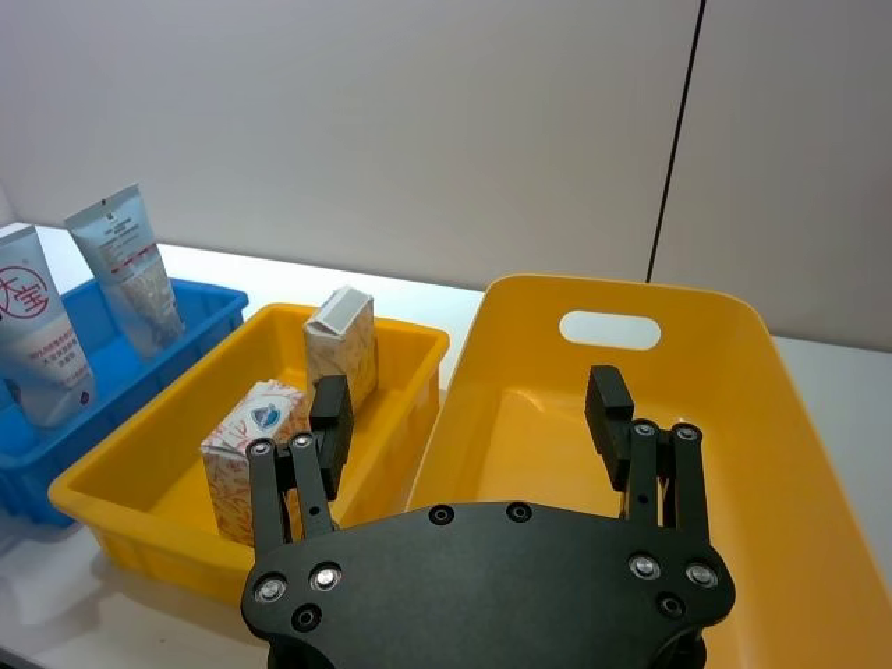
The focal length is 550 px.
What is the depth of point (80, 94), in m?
0.718
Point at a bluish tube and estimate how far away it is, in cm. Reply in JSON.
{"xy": [131, 272], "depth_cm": 46.5}
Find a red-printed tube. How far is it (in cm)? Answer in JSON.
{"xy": [42, 342], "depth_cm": 39.6}
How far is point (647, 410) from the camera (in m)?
0.485
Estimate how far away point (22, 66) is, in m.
0.721
